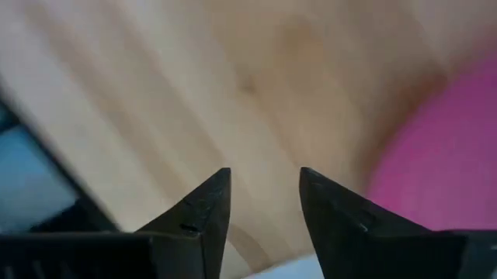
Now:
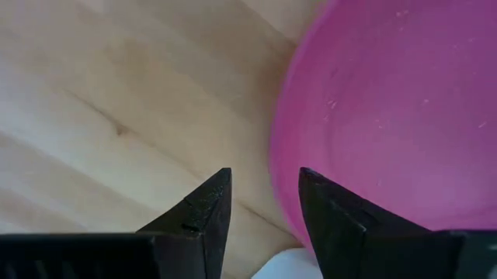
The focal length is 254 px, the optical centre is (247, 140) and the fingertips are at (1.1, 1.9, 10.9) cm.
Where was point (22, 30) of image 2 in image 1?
out of view
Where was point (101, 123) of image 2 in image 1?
[234, 76]
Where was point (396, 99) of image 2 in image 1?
out of view
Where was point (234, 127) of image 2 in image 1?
[349, 123]
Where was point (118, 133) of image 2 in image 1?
[244, 89]
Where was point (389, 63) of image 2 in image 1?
out of view
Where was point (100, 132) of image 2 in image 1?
[230, 84]
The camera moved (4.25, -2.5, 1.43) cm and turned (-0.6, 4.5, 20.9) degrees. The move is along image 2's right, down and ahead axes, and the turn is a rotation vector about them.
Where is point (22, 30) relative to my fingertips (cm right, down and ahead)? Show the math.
Same point in image 1: out of view, so can't triangulate
Estimated depth ≈ 12.2 cm
Right of the camera = (x - centre x) · depth / focal length = (22 - 247) · 12.2 / 254 = -10.8 cm
Down from the camera = (y - centre y) · depth / focal length = (30 - 140) · 12.2 / 254 = -5.3 cm
Offset = (right, down, depth) - fingertips = (-10.8, -5.3, 12.2) - (1.1, 1.9, 10.9) = (-11.9, -7.2, 1.3) cm
If I closed now, would that point be between the fingertips? no
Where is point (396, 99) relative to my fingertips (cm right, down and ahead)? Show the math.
Same point in image 1: out of view, so can't triangulate
Estimated depth ≈ 12.8 cm
Right of the camera = (x - centre x) · depth / focal length = (396 - 247) · 12.8 / 254 = 7.5 cm
Down from the camera = (y - centre y) · depth / focal length = (99 - 140) · 12.8 / 254 = -2.1 cm
Offset = (right, down, depth) - fingertips = (7.5, -2.1, 12.8) - (1.1, 1.9, 10.9) = (6.4, -4.0, 1.9) cm
If I closed now, would that point be between the fingertips? no
